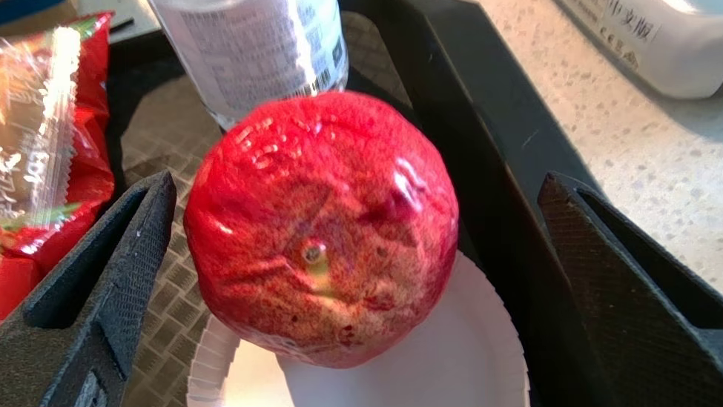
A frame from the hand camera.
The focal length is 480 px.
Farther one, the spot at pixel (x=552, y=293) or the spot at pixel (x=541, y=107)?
The spot at pixel (x=541, y=107) is more distant.
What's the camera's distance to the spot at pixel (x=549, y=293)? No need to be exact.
About 16 cm.
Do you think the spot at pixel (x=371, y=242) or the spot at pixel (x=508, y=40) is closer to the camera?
I'd say the spot at pixel (x=371, y=242).
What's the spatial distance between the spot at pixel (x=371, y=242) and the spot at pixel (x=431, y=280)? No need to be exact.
Close to 2 cm.
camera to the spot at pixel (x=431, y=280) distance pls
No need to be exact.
The camera is 12 cm from the spot at pixel (x=431, y=280).
